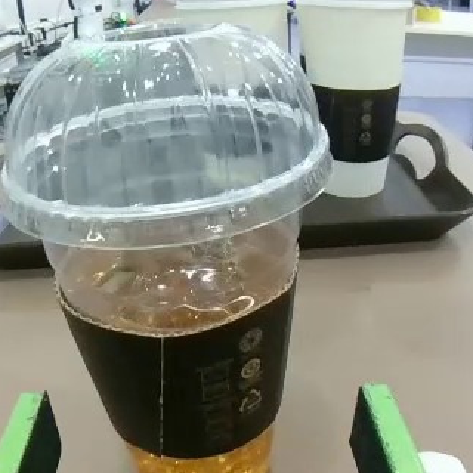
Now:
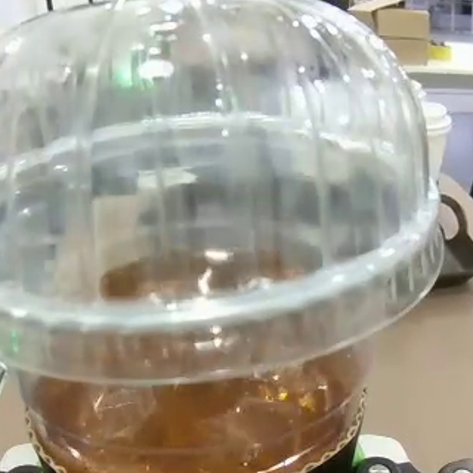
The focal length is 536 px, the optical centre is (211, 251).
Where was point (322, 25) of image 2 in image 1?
moved
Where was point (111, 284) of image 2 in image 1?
moved
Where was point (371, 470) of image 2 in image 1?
on the gripper
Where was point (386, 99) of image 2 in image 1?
moved
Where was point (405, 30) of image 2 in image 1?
out of view
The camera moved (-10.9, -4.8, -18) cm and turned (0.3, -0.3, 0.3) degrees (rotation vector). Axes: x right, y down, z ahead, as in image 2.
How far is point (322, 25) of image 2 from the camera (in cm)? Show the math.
Same point in image 1: it moved, so can't triangulate
Estimated depth ≈ 8.6 cm
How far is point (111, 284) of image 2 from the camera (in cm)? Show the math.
Same point in image 1: it moved, so can't triangulate
Estimated depth ≈ 7.6 cm
